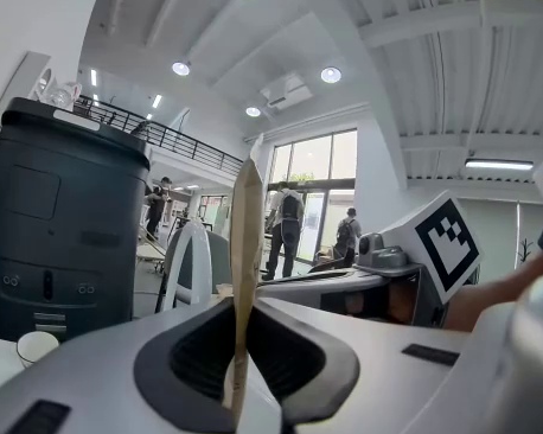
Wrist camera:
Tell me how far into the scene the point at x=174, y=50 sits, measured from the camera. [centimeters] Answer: 325.2 centimeters
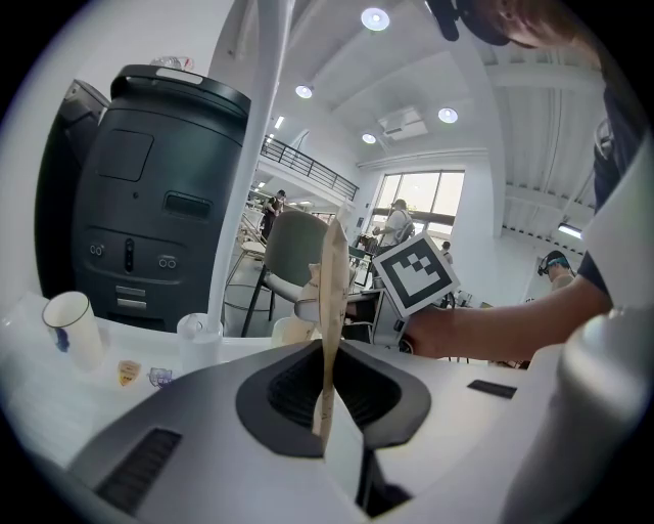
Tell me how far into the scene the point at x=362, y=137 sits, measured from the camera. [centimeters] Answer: 476.4 centimeters
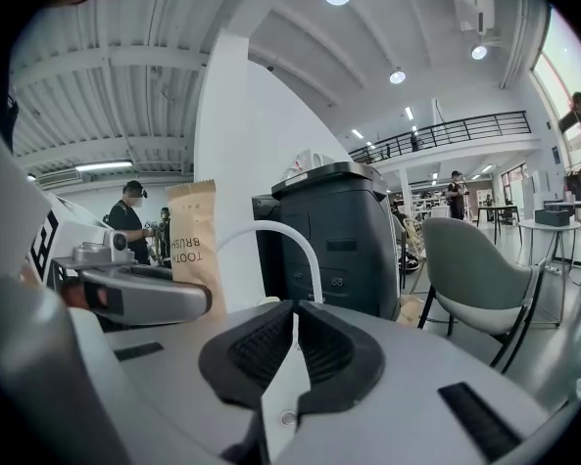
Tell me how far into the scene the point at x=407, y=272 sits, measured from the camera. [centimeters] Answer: 159.0 centimeters
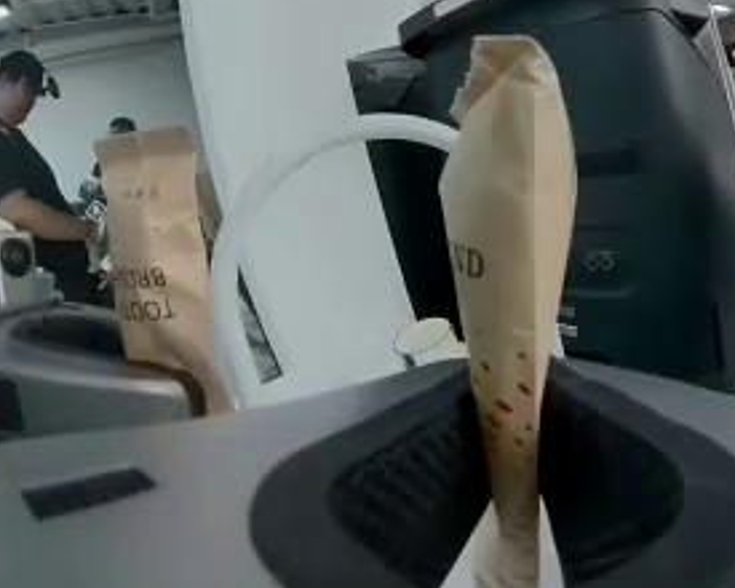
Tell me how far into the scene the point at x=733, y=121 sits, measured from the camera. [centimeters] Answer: 43.9 centimeters
